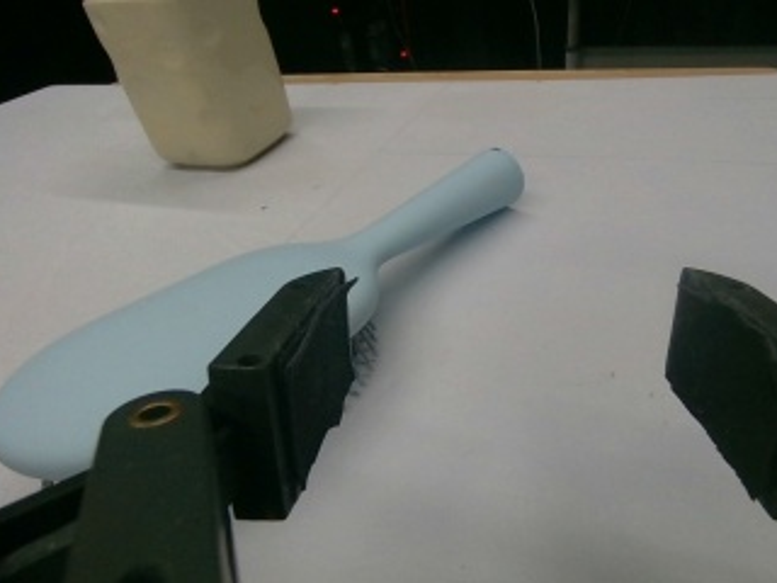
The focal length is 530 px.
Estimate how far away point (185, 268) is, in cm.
26.5
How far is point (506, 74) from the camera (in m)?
0.49
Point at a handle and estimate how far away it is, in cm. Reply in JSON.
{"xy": [481, 188], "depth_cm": 24.9}
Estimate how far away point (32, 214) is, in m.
0.34
